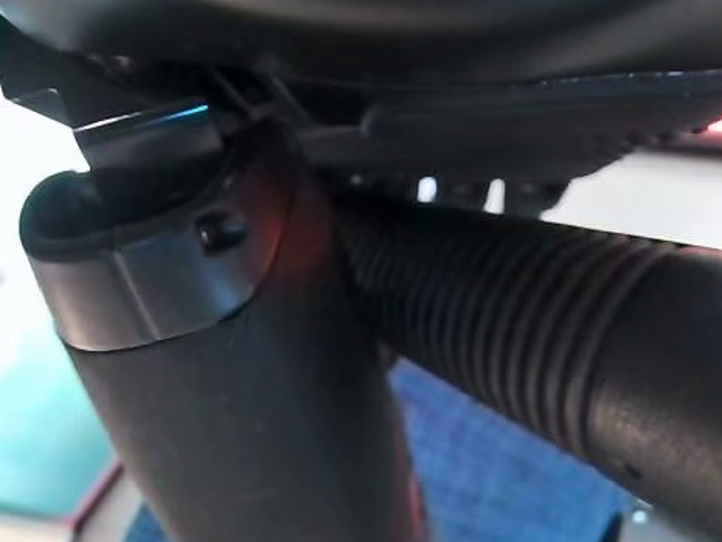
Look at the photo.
**i need the depth for the point at (305,336)
In centimeters, please.**
6.5cm

**Tell me the distance from the viewpoint to the point at (323,455). In centimeters, please.**
6.6cm

**Estimate how far from the lens the point at (340,163) is. In centimeters, please.**
7.9cm

